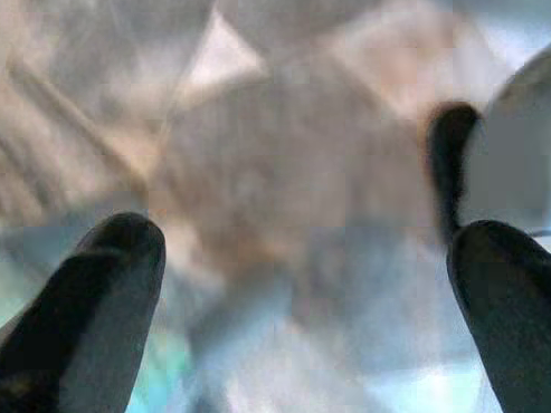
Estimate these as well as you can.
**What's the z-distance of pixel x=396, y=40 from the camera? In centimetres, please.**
57.8 cm.

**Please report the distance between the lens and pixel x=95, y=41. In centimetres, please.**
71.4 cm.

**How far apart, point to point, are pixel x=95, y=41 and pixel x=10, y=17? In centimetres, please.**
18.7 cm.

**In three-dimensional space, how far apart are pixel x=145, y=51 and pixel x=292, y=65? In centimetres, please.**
23.2 cm.

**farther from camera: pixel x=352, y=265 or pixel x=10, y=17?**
Pixel x=10, y=17.

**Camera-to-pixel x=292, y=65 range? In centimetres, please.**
62.2 cm.

